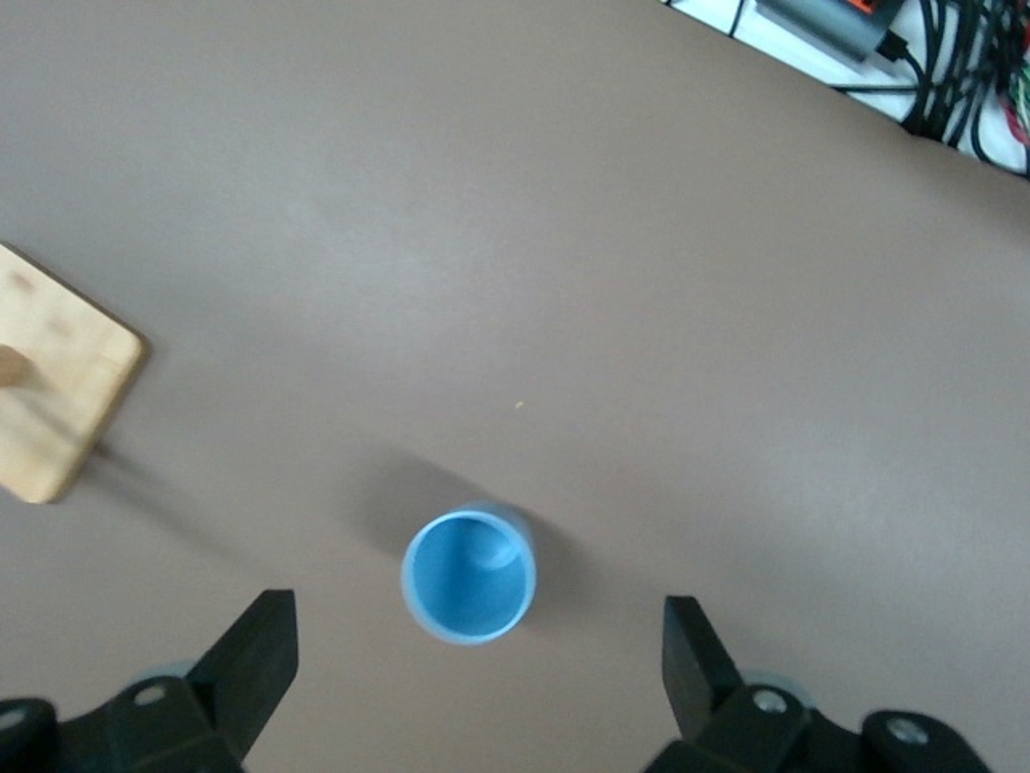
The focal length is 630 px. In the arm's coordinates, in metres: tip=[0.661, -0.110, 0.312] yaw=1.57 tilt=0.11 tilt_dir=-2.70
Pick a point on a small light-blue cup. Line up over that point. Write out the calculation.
Small light-blue cup: pixel (470, 567)
Going straight down, the gripper lands at: (528, 479)
Offset right in the image ≈ -0.045 m
Offset up in the image ≈ -0.067 m
Image right, in the arm's axes = (cos(yaw), sin(yaw)) = (cos(1.57), sin(1.57)) = (0.001, 1.000)
Image up, in the arm's axes = (-sin(yaw), cos(yaw)) = (-1.000, 0.001)
Move = offset right * image right + offset up * image up = -0.045 * (0.001, 1.000) + (-0.067) * (-1.000, 0.001) = (0.067, -0.045) m
New position = tip + move = (0.661, -0.110) + (0.067, -0.045) = (0.728, -0.155) m
Distance to move = sqrt(0.067^2 + (-0.045)^2) = 0.081 m
Lined up before the move (within 0.02 m)? 0.081 >= 0.02, so no
